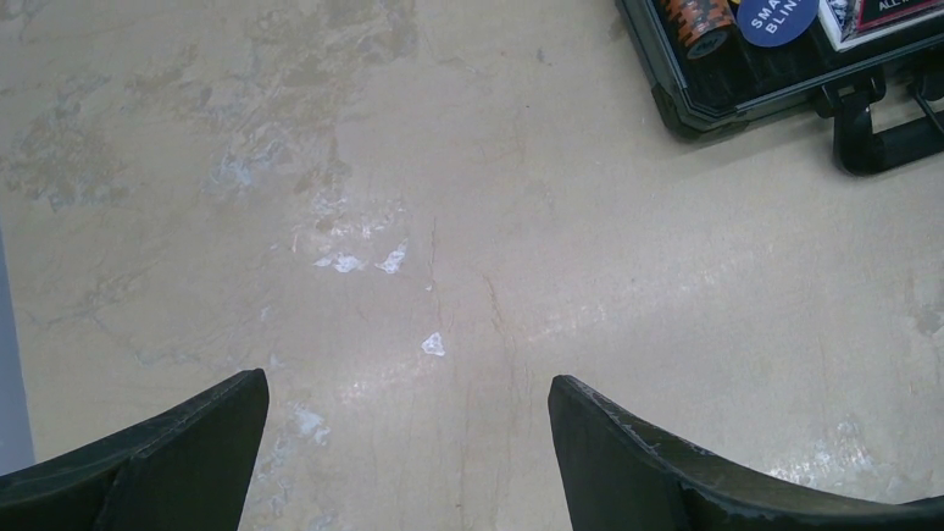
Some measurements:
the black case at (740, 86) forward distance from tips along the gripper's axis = 10 inches
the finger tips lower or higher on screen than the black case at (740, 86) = lower
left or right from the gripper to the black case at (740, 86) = right
